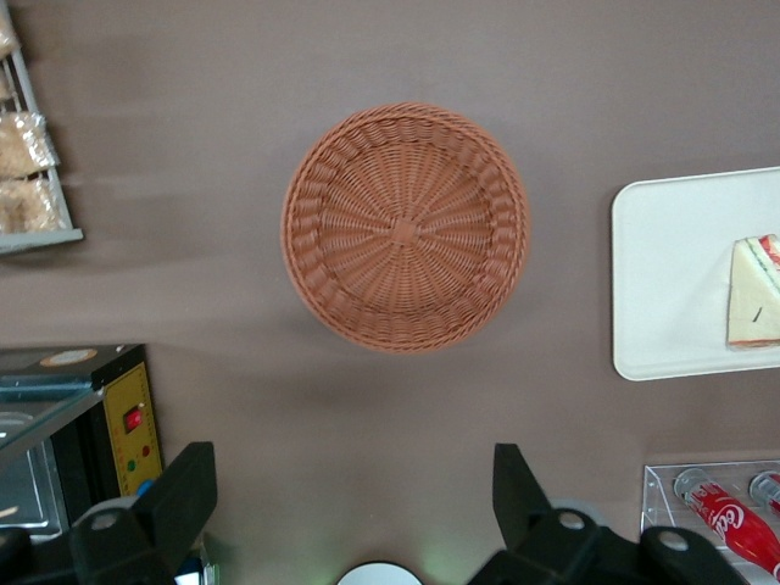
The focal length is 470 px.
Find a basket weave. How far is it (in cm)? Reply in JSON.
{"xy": [407, 222], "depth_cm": 59.5}
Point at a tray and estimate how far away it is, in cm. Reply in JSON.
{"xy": [678, 228], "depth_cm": 60.5}
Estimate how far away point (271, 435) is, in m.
0.677
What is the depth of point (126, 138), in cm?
59.4
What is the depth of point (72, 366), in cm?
57.1
